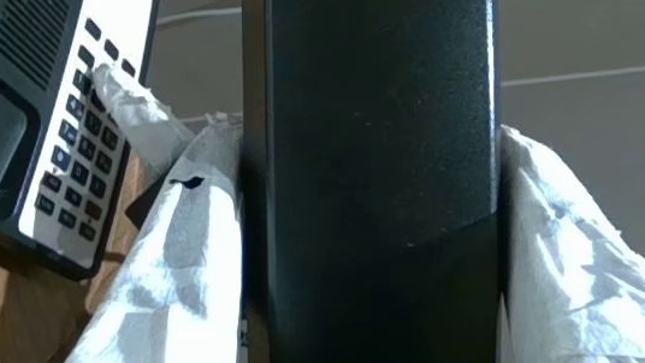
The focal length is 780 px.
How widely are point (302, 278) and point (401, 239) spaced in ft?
0.051

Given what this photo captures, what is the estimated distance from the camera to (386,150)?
0.379 ft

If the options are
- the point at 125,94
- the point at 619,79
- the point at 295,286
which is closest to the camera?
the point at 295,286

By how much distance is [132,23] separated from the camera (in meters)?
0.482

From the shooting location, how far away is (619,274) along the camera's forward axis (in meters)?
0.099

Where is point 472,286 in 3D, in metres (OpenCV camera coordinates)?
(0.022, 0.015, 0.115)

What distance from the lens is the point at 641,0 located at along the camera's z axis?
3.073 feet

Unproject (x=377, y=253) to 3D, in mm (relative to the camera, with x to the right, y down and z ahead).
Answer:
(8, 11, 115)

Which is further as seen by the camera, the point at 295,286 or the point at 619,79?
the point at 619,79

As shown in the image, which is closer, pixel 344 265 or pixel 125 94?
pixel 344 265

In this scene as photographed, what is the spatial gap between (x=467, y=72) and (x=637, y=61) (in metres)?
1.037

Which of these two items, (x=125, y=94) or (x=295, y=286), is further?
(x=125, y=94)

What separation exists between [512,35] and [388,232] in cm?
93.9

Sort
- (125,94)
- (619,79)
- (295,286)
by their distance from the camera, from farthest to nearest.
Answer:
(619,79) > (125,94) > (295,286)

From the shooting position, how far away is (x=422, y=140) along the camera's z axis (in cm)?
11.6

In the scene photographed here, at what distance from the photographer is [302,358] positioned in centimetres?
11.4

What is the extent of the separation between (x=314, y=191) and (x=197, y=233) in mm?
19

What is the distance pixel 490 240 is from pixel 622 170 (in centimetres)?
97.5

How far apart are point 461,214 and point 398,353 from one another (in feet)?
0.073

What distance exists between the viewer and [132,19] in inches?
19.00

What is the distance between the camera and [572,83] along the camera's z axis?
1076 mm

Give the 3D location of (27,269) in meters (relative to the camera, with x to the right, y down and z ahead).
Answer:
(-0.166, 0.050, 0.435)

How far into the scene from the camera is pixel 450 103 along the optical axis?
115 mm
